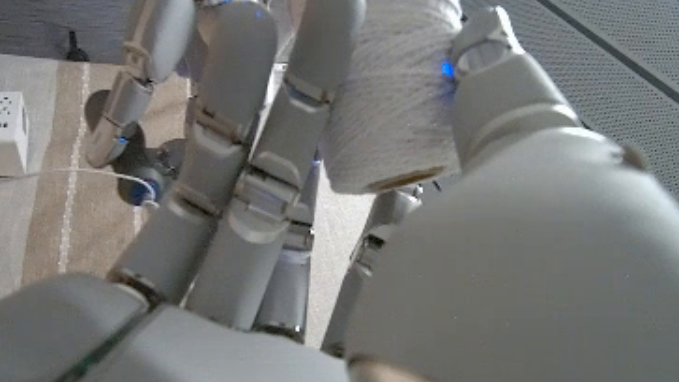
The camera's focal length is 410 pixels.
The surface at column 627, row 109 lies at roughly 47 in from the camera.
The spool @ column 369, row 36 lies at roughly 5 in from the camera.
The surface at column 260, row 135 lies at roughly 4 in from the camera.
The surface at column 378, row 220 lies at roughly 6 in from the camera.
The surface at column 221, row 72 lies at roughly 4 in from the camera.
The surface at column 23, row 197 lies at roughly 26 in from the camera.
